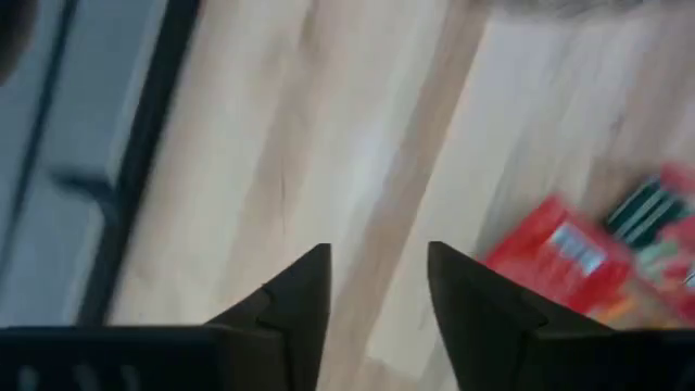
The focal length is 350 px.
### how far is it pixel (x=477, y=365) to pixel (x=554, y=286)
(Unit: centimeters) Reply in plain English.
Best guess: 17.7 cm.

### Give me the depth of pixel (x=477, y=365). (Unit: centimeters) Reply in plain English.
About 7.4 cm.

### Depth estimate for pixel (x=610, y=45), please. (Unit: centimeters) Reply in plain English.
The depth is 21.9 cm.

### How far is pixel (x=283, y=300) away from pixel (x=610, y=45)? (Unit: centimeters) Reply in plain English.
Approximately 26.1 cm.

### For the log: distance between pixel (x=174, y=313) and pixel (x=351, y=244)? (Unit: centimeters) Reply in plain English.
roughly 16.8 cm

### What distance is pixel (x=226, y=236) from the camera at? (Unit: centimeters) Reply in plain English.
It's roughly 28.7 cm from the lens.

